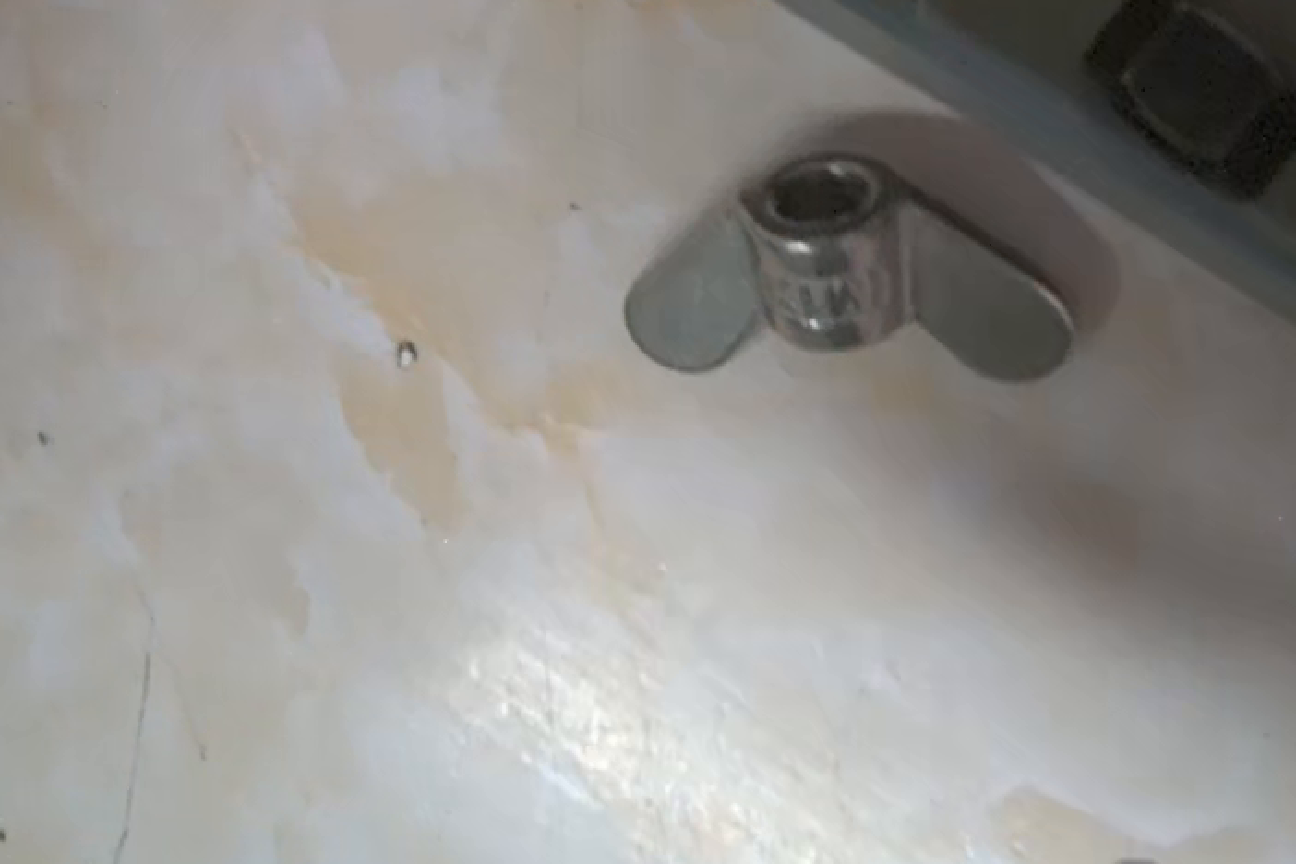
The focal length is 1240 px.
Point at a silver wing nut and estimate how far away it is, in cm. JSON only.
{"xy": [813, 285], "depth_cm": 14.0}
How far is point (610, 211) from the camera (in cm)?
16.7
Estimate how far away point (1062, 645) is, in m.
0.150
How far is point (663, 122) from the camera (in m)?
0.165
